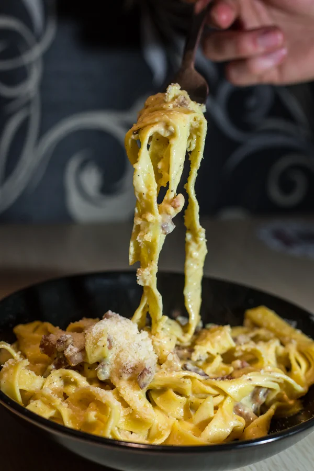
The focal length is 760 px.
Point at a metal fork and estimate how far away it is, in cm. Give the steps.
Position in the image: (188, 63)
Edge pixels: (191, 98), (195, 14)
Size in pixels = √((195 - 191)² + (98 - 14)²) = 84 px
Physical size ≈ 6.5 cm
Depth = focal length × physical size / size in pixels = 760 × 6.5 / 84 = 58.8 cm
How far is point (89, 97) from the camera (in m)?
0.855
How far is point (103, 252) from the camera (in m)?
0.808
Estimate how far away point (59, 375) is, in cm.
49.3
